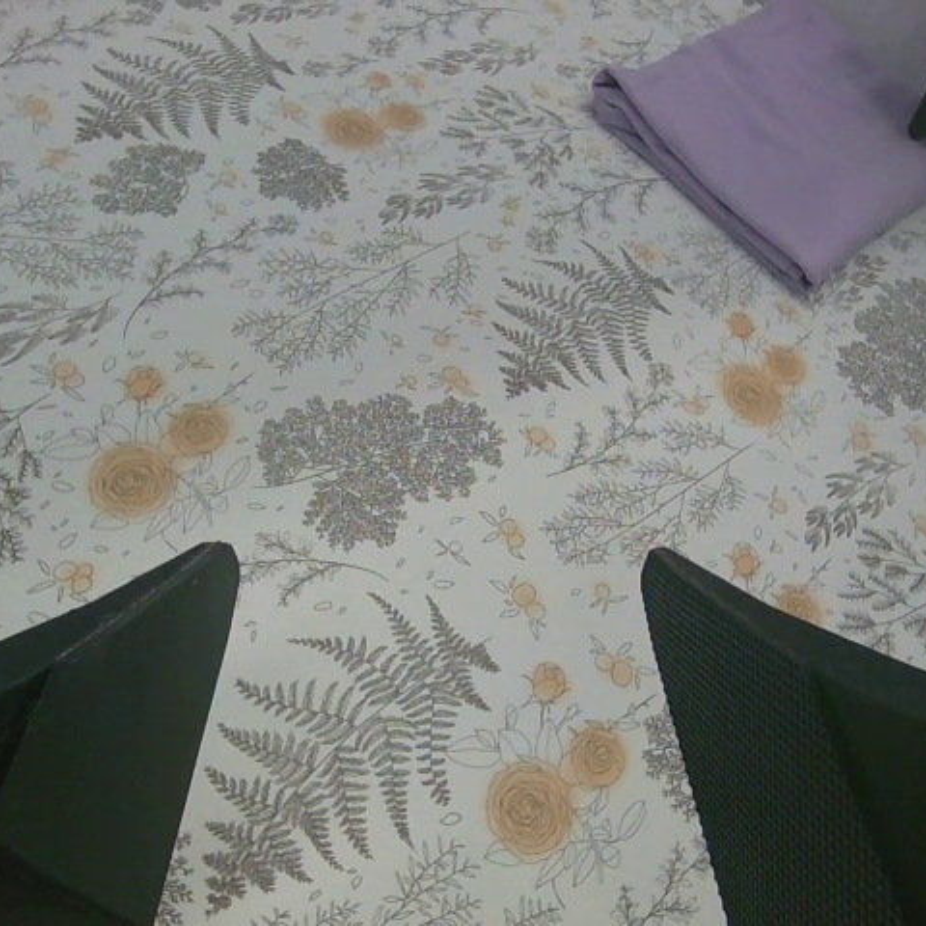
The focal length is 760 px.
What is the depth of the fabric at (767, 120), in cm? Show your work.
Real size ≈ 21.7 cm
Edges: (691, 45), (883, 233)
Size in pixels = √((883 − 691)² + (233 − 45)²) = 269 px
Depth = focal length × real size ÷ size in pixels = 760 × 21.7 ÷ 269 = 61.3 cm
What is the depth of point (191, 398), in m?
0.387
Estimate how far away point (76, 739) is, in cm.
8.7
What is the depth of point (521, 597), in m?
0.377
